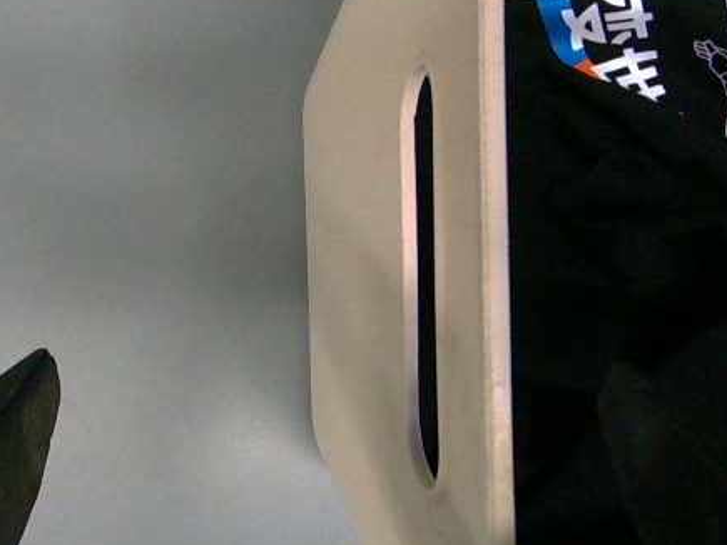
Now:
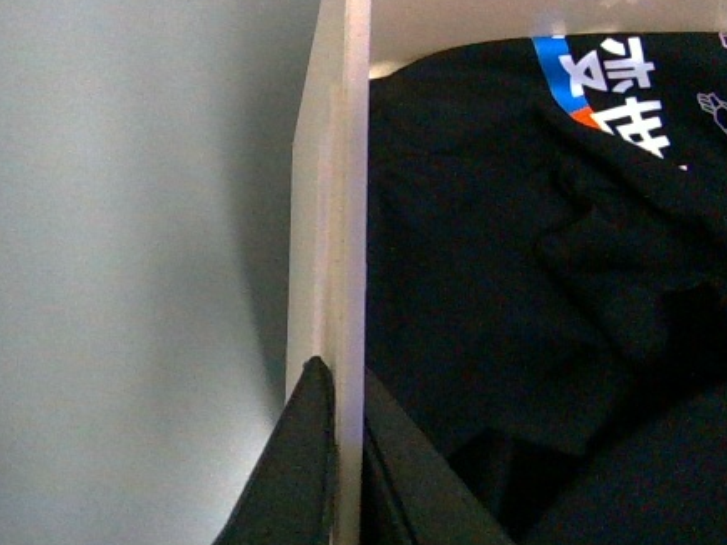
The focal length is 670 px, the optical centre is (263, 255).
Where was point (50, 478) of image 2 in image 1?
out of view
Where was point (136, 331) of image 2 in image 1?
[75, 265]
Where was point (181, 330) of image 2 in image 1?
[128, 262]
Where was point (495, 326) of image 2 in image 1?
hidden
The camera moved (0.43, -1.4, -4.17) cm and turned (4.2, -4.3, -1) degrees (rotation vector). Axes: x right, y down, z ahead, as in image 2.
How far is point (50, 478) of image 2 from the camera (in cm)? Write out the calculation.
Same point in image 1: out of view, so can't triangulate
Depth ≈ 33.5 cm
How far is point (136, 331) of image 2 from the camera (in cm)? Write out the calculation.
Same point in image 1: (75, 265)
Lens distortion: small
Corrected for the turn = (75, 265) rotated by (-4.2, 4.3, 1) degrees = (127, 311)
Parallax in y = 311 − 331 = -20 px
Pixels from centre = 311 − 255 = 56 px
Depth = (focal length × move down − pixels from centre × move ahead) ÷ parallax = (670 × (-1.4) − 56 × (-4.17)) ÷ (-20) = (-938 − (-233.52)) ÷ (-20) = -704.48 ÷ (-20) = 35.2 cm
